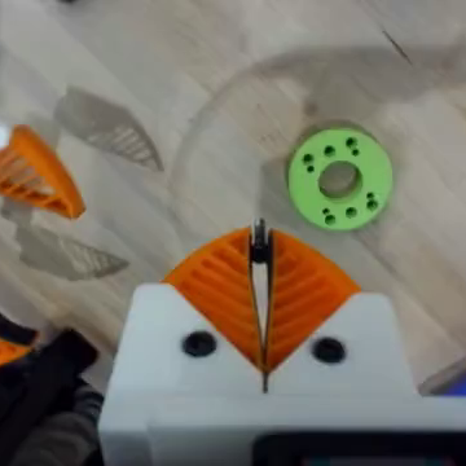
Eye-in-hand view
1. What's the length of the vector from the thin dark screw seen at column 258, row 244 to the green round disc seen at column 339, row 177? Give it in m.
About 0.248 meters.
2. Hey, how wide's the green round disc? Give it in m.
Somewhere near 0.088 meters.
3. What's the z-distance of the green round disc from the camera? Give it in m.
Around 0.421 meters.
